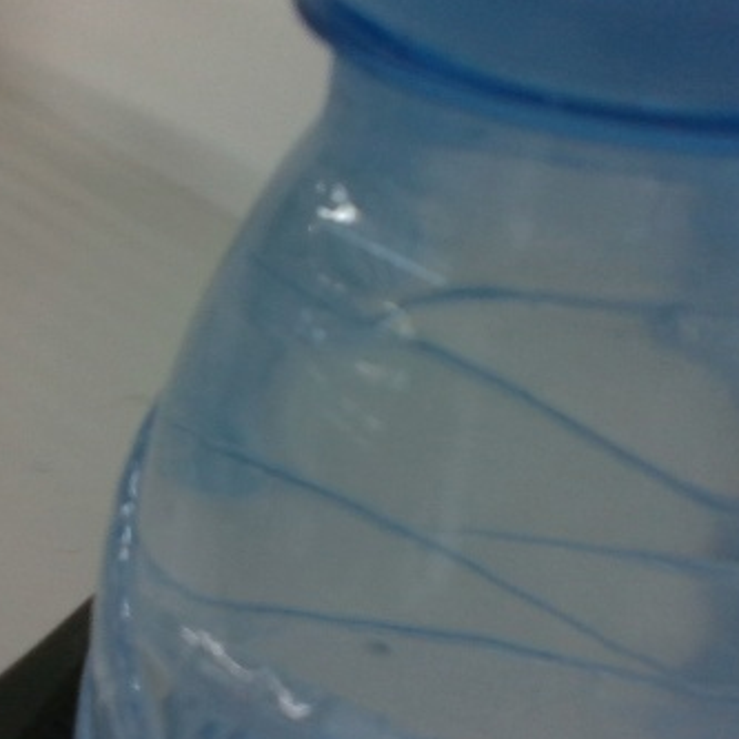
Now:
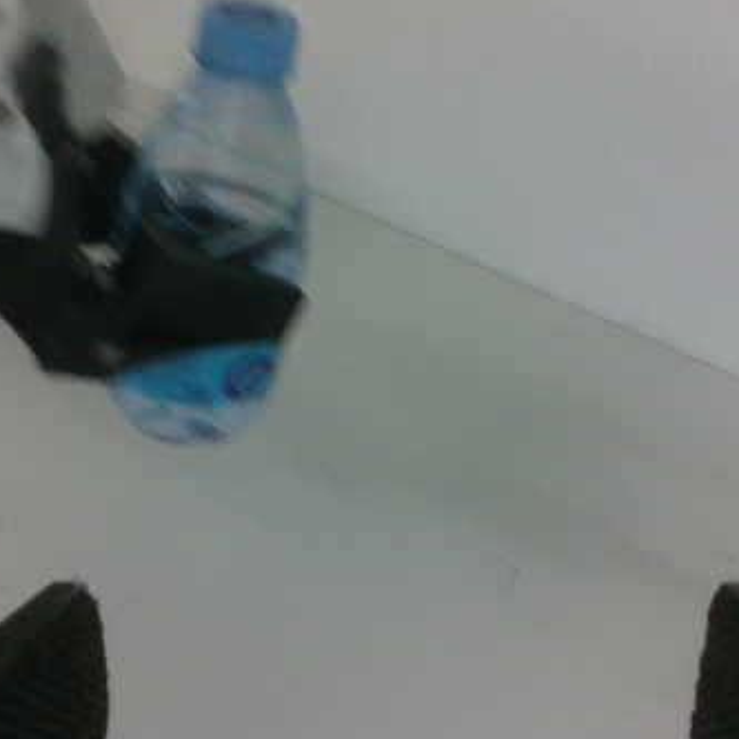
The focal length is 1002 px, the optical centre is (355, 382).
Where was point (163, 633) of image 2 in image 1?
out of view
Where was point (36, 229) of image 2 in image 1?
moved
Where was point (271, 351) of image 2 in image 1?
moved
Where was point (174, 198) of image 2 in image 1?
moved
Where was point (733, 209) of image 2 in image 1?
out of view
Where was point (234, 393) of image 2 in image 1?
moved
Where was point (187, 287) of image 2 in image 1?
moved
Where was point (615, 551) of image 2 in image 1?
out of view
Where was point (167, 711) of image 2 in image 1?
out of view
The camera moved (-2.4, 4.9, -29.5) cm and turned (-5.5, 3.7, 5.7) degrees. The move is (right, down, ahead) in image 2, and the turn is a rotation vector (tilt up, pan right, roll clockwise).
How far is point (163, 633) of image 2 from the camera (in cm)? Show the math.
Match in image 1: out of view, so can't triangulate
Depth ≈ 44.0 cm
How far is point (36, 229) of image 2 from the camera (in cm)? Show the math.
Match in image 1: it moved, so can't triangulate
Depth ≈ 29.5 cm
